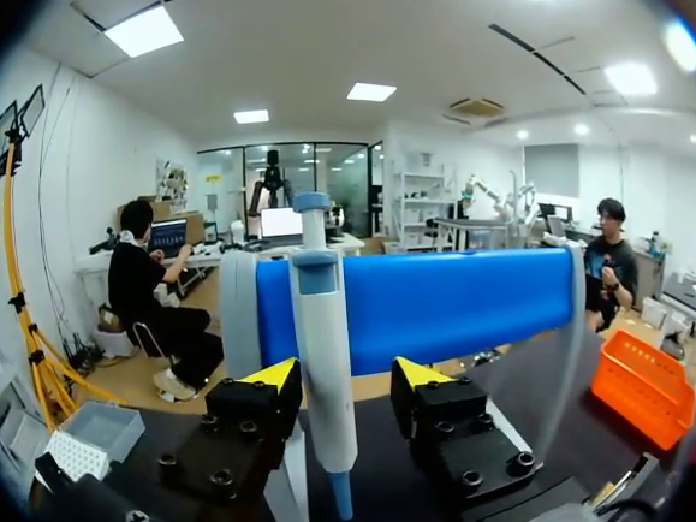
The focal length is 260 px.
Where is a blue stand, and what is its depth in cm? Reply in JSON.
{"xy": [452, 302], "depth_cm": 14.7}
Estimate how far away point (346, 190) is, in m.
5.754
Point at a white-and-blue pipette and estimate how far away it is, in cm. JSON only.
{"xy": [322, 362], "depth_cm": 10.6}
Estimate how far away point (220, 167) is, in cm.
499.8
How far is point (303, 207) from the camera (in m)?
0.117
